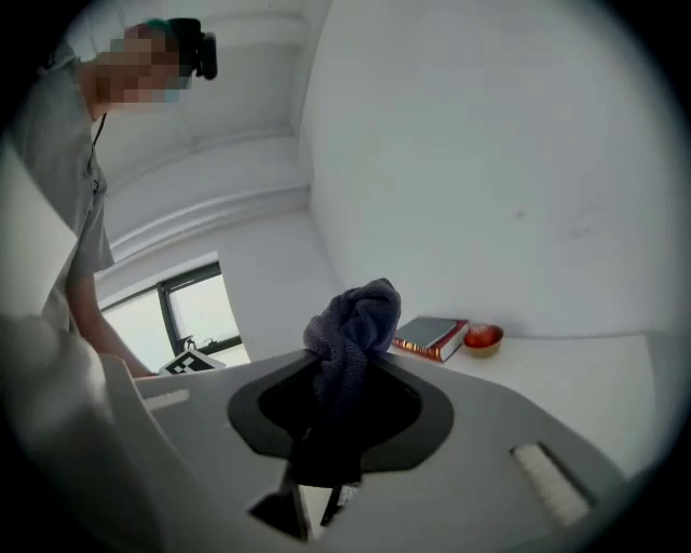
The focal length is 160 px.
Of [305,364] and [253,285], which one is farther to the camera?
[253,285]

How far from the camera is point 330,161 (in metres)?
0.994

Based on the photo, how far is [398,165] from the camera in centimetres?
54.7

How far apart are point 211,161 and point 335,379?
8.026 ft

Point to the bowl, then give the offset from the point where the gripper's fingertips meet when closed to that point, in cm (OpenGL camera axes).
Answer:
[483,340], offset (37.0, -12.9, -23.1)

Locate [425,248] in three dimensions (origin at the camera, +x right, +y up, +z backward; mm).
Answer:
(306, 89, -584)

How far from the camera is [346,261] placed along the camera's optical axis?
4.353 feet

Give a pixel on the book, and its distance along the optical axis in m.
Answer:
(432, 336), 0.486 m

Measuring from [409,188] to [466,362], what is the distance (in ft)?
1.982

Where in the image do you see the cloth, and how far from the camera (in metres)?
(351, 336), 0.097 metres

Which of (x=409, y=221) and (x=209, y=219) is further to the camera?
(x=209, y=219)

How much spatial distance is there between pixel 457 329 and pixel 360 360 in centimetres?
54.0

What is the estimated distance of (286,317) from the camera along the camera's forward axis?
1545 millimetres

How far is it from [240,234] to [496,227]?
1895mm

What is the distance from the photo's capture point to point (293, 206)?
165.4cm

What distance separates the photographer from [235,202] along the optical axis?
118.9 centimetres

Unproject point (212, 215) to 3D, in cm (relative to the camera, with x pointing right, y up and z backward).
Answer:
(-114.3, 48.5, -112.5)

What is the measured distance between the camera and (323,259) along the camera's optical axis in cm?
177.6

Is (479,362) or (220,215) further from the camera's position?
(220,215)

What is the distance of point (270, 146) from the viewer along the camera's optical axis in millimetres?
1654
